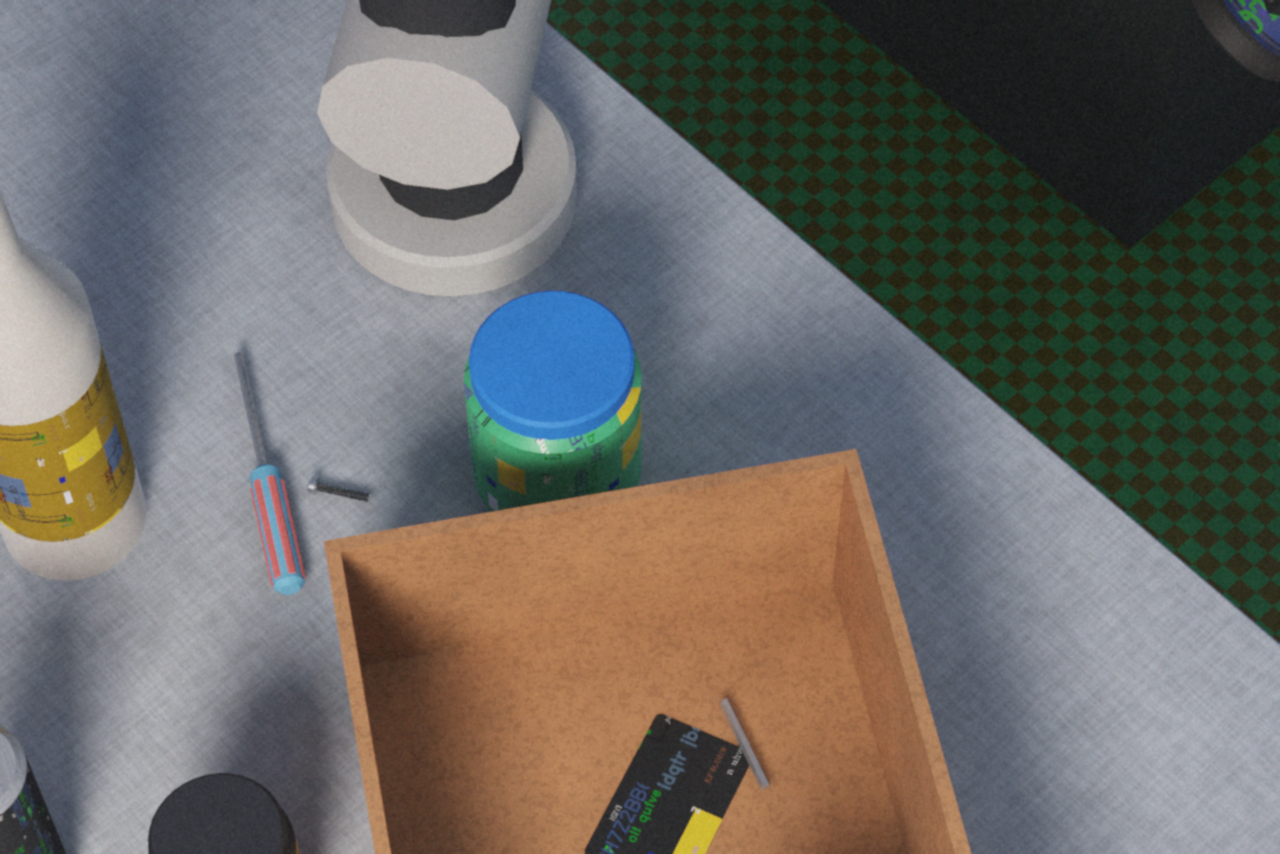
Can you measure point (x=687, y=818) to point (x=143, y=449) in meters? Leave out the unit. Answer: 0.4
Tell me the distance from the viewpoint to the screwdriver seen at (x=271, y=506). Use meters. Leave out the unit. Answer: 1.5
Please report the distance between the lens and the jar seen at (x=552, y=402). Use meters. Leave out the unit. Answer: 1.4
I want to know how far point (x=1255, y=693) is from the bolt seen at (x=336, y=490). Use meters. Leave out the unit. Answer: 0.5
how far away is the bolt seen at (x=336, y=490) from the camera in this shot
Use meters. Leave out the unit. Answer: 1.5
Camera distance of point (x=143, y=449) in meters? Leave out the unit. Answer: 1.5
Depth of point (x=673, y=815) from the viewer in meters? Leave out the unit. Answer: 1.4
What distance is point (x=931, y=797) from the camera at in meters? Leave out the unit. Answer: 1.3
